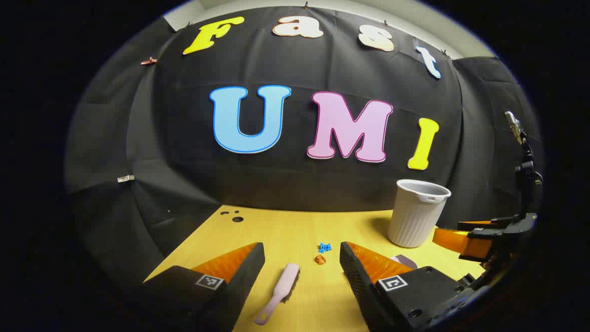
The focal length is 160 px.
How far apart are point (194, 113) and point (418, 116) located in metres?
0.985

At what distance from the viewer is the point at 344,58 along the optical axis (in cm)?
47.6

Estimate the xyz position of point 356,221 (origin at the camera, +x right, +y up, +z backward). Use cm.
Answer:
(28.6, -28.8, -66.5)

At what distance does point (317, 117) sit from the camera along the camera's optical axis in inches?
23.22

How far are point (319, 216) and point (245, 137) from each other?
0.518 metres

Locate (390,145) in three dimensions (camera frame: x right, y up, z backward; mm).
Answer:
(415, 109, -613)

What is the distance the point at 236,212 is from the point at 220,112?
52.3 cm

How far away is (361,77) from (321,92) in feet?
0.599

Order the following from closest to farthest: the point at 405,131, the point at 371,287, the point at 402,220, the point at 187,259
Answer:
the point at 371,287
the point at 187,259
the point at 402,220
the point at 405,131

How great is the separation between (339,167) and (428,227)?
46.0 cm

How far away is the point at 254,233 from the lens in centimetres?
56.2

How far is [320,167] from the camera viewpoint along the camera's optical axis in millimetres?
667

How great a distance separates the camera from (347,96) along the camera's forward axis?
55.1 centimetres

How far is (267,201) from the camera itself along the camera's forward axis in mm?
729

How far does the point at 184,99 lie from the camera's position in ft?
1.750

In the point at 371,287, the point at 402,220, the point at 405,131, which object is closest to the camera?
the point at 371,287

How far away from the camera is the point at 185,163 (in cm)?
64.9

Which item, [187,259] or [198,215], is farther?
[198,215]

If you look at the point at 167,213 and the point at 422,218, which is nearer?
the point at 422,218

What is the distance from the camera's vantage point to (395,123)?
574 millimetres

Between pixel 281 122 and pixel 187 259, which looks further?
pixel 281 122

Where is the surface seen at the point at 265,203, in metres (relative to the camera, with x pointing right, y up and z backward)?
(-0.139, -0.200, -0.733)

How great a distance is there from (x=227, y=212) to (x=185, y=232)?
25.7cm
